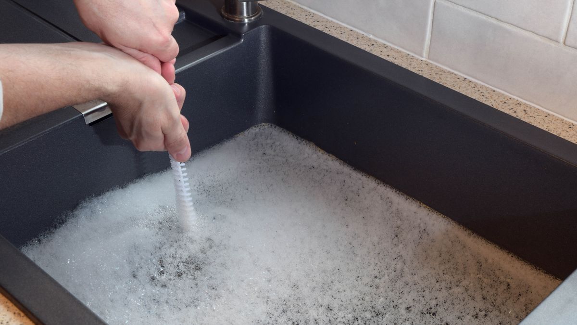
depth reading for the white cleaning brush = 992 millimeters
distance camera to the chrome bracket on sink = 942 millimeters
